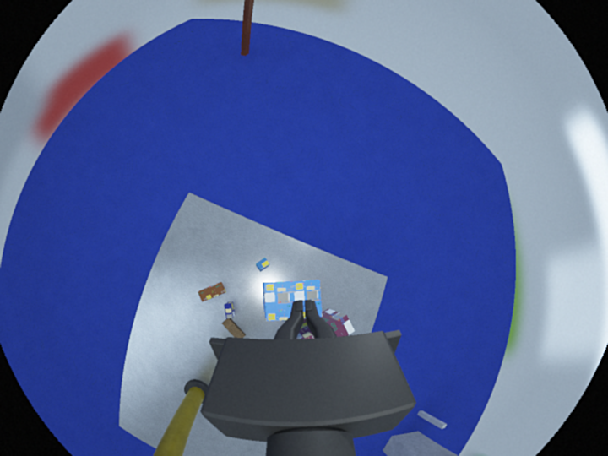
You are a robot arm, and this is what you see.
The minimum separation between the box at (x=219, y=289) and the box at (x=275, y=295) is 111mm.
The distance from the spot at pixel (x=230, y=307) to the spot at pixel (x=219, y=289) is 72mm.
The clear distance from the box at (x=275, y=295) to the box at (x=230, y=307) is 88mm.
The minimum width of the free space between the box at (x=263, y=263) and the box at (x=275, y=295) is 32mm.
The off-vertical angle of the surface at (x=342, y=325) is 90°.
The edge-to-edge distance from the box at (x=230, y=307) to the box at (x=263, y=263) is 125mm.
